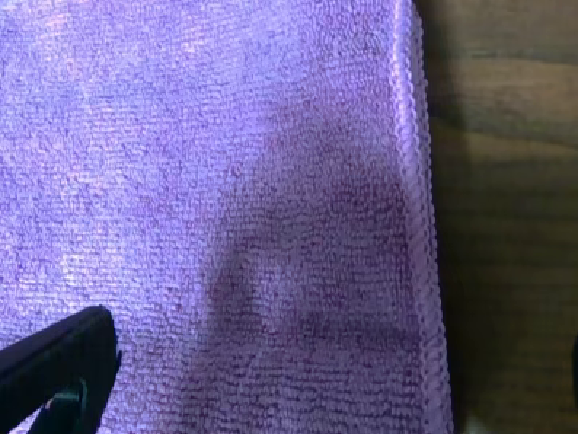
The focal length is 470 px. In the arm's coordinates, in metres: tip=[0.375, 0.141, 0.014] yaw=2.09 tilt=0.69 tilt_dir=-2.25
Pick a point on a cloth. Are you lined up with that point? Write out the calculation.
Cloth: pixel (157, 149)
Spot straight below the gripper: (361, 341)
Error right in the image ≈ -0.064 m
Error up in the image ≈ 0.051 m
Image right, in the arm's axes = (cos(yaw), sin(yaw)) = (cos(2.09), sin(2.09)) = (-0.496, 0.868)
Image up, in the arm's axes = (-sin(yaw), cos(yaw)) = (-0.868, -0.496)
Move = error right * image right + error up * image up = -0.064 * (-0.496, 0.868) + 0.051 * (-0.868, -0.496) = (-0.013, -0.081) m
Target = tip + move = (0.375, 0.141) + (-0.013, -0.081) = (0.362, 0.060) m
Length of the move = sqrt((-0.013)^2 + (-0.081)^2) = 0.082 m
Lined up (within 0.02 m)? 0.082 >= 0.02, so no
